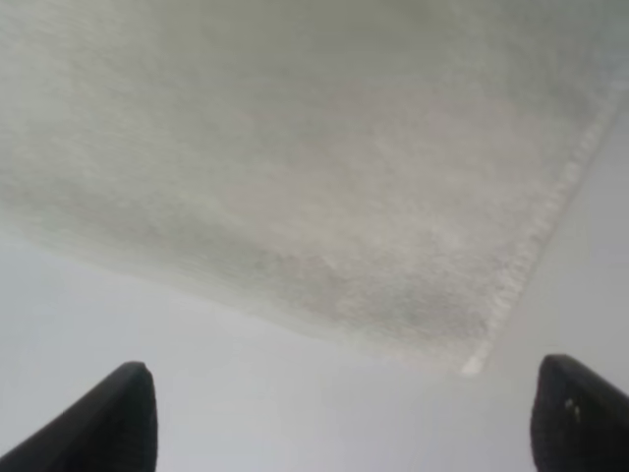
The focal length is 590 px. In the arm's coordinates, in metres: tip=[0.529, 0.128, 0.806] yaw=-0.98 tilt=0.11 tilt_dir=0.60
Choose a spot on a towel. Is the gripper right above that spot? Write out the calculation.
Towel: at (296, 167)
Spot straight below the gripper: (329, 269)
Offset right in the image ≈ -0.010 m
Offset up in the image ≈ 0.033 m
Image right, in the arm's axes = (cos(yaw), sin(yaw)) = (cos(-0.98), sin(-0.98)) = (0.557, -0.830)
Image up, in the arm's axes = (-sin(yaw), cos(yaw)) = (0.830, 0.557)
Move = offset right × image right + offset up × image up = -0.010 × (0.557, -0.830) + 0.033 × (0.830, 0.557) = (0.022, 0.027) m
Target = tip + move = (0.529, 0.128) + (0.022, 0.027) = (0.551, 0.155) m
Length of the move = √(0.022² + 0.027²) = 0.035 m
Lined up (within 0.02 m)? 0.035 ≥ 0.02, so no
